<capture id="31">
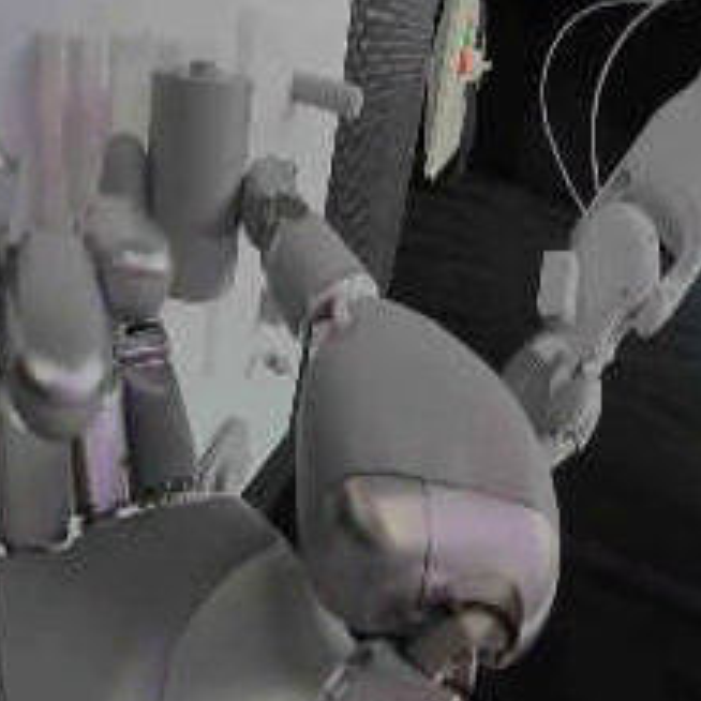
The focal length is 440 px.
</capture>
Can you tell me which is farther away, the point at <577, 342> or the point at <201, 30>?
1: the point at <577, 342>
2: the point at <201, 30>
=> 1
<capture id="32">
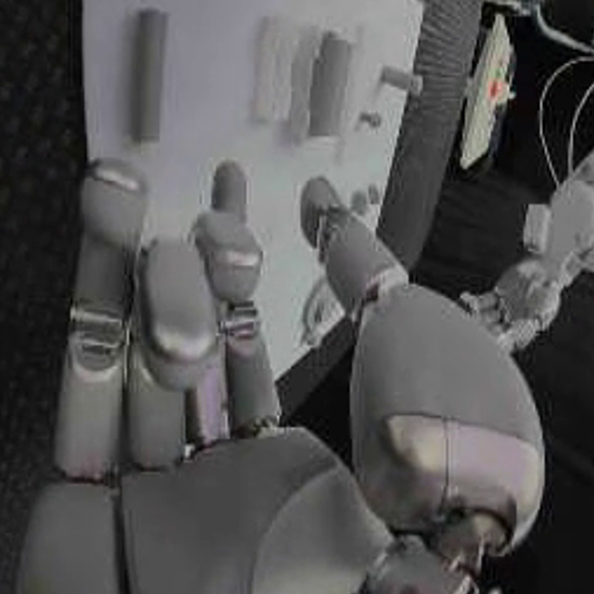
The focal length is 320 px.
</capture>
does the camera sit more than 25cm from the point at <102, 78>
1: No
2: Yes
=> 1
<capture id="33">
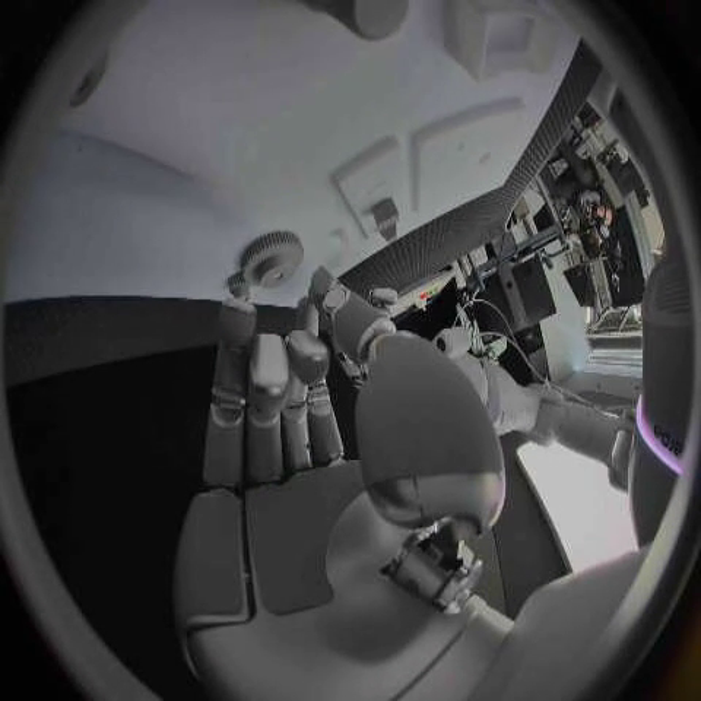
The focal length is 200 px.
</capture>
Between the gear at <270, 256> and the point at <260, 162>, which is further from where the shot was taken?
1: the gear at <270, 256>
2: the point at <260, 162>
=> 1
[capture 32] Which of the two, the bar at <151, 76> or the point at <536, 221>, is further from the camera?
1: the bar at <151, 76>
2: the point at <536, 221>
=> 2
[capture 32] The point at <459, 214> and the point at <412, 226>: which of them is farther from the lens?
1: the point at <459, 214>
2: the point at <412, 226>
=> 1
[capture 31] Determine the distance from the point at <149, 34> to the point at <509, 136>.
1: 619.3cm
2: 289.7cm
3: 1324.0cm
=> 2
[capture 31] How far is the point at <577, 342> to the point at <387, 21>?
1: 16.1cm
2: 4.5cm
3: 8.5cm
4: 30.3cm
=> 4
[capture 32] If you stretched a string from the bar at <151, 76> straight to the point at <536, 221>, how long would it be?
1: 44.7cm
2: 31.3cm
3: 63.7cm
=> 1
